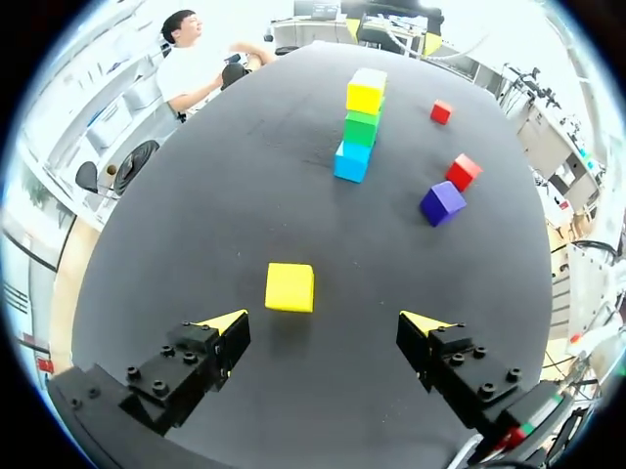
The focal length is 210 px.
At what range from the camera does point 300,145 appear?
0.764 feet

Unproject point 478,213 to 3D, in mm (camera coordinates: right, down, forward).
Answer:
(186, -31, 193)

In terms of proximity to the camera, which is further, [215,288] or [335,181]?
[335,181]

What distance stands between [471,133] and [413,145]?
0.547 feet

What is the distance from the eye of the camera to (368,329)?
5.81 inches

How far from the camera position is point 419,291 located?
15.9cm

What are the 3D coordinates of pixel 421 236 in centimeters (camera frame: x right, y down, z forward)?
(9.4, -0.2, 18.1)

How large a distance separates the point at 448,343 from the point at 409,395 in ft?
0.369

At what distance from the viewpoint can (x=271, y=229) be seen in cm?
18.5

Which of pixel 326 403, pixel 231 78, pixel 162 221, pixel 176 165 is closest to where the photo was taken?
pixel 326 403

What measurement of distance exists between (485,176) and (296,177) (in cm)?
26.6

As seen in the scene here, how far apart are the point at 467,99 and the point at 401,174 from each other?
41.8cm

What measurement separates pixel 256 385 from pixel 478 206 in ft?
0.976

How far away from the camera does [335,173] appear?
0.677 ft

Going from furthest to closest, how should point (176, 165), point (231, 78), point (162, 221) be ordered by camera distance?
point (231, 78), point (176, 165), point (162, 221)

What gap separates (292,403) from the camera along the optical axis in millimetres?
122

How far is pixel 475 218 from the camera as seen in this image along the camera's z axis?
190 mm

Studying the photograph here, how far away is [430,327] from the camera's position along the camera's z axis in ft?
0.255

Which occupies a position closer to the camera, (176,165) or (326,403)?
(326,403)

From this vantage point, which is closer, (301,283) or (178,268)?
(301,283)

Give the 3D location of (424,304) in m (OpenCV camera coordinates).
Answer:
(0.087, 0.056, 0.155)

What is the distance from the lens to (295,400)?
4.84 inches

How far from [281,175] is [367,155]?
0.305 feet
